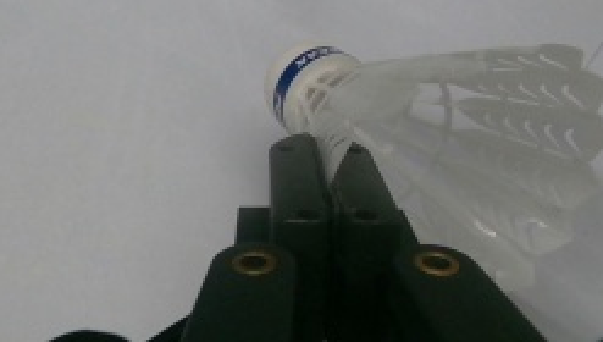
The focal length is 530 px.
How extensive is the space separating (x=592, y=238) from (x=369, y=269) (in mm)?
92

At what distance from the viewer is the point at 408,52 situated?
18.0 centimetres

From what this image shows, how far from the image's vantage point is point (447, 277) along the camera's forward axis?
7.1 cm

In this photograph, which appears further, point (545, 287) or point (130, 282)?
point (130, 282)

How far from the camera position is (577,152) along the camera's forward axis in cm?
12.9

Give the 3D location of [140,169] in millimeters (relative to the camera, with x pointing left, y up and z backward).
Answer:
(54, 0, -175)

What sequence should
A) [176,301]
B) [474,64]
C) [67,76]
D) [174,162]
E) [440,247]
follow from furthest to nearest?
[67,76] → [174,162] → [176,301] → [474,64] → [440,247]

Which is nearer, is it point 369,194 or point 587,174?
point 369,194

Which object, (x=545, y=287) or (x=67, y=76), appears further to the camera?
(x=67, y=76)

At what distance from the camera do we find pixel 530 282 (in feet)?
0.426

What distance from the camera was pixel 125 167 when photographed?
177mm

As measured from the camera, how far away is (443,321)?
0.206 feet

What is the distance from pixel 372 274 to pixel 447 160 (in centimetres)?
6.4

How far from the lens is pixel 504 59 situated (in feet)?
0.409

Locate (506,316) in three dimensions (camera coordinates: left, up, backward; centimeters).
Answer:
(-2.4, -1.7, -6.4)

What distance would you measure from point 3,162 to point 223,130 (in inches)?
3.27

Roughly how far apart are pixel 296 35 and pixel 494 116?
8.4cm

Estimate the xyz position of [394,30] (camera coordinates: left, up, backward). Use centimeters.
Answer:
(-3.2, 4.9, -18.5)

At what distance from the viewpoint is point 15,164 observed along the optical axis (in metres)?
0.185

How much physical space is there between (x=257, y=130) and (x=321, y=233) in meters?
0.098

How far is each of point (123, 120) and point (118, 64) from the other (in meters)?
0.026

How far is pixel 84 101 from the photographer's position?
0.193 meters

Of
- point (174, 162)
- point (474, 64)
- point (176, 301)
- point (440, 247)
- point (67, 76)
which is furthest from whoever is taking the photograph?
point (67, 76)
